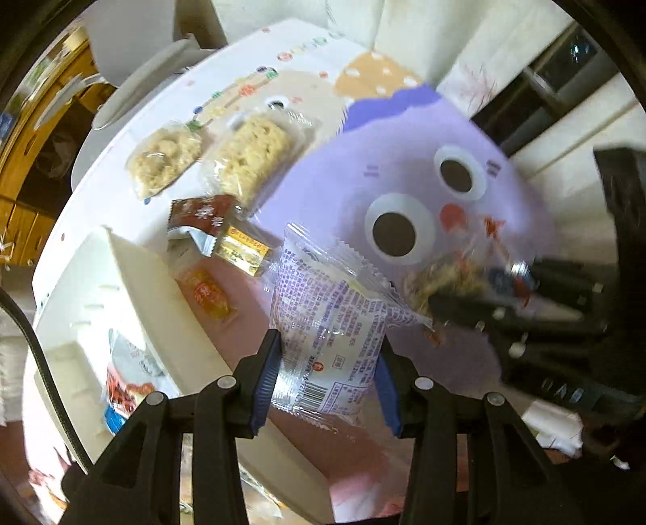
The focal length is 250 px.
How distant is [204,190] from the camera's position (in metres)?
0.20

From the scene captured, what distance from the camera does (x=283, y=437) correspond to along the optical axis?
0.582 ft

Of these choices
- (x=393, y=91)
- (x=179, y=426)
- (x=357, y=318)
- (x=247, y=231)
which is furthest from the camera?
(x=393, y=91)

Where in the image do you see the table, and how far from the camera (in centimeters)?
(404, 133), 21.3 centimeters

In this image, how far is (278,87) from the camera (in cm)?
21.9

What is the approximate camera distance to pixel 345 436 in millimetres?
188

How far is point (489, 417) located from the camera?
54 mm

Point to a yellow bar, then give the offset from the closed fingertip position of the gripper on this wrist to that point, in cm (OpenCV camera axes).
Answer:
(244, 246), offset (-6.1, -5.6, 6.0)

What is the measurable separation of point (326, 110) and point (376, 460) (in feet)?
1.15

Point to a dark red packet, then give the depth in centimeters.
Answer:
[200, 214], 18.0 centimeters

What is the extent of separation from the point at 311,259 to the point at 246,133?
0.490 ft

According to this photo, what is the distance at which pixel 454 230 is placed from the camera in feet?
0.67

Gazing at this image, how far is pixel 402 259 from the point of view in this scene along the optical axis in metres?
0.20

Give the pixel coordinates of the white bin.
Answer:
(162, 315)

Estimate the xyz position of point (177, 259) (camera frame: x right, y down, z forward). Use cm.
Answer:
(-13.1, -1.4, 19.9)

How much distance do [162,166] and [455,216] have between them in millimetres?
292

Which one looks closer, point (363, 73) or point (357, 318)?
point (357, 318)

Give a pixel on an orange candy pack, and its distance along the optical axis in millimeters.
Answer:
[208, 297], 190 millimeters

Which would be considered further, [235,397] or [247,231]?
[247,231]

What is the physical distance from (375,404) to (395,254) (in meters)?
0.13

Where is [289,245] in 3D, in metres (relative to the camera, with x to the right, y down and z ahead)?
(-0.015, -0.013, 0.115)

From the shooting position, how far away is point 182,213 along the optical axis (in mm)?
184
